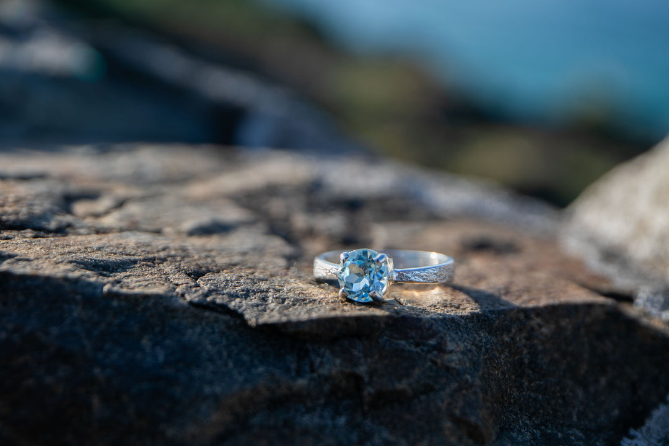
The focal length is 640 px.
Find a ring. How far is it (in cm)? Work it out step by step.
Position in the image: (381, 270)
Edge pixels: (314, 272), (454, 267)
Apparent span = √((454 − 314)² + (272 − 267)²) = 140 px
Actual span ≈ 2.0 cm
Distance = focal length × actual span / apparent span = 640 × 2.0 / 140 = 9.1 cm
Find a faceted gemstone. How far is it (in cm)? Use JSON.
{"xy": [364, 275], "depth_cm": 8.6}
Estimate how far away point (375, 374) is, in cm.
7.6
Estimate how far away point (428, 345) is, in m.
0.080
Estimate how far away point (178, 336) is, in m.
0.074
